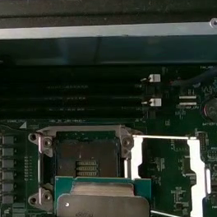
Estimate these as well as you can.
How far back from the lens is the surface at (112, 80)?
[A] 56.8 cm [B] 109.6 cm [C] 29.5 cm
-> [C]
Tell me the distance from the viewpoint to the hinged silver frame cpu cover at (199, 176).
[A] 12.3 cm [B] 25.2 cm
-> [B]
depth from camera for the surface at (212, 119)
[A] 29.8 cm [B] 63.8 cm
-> [A]
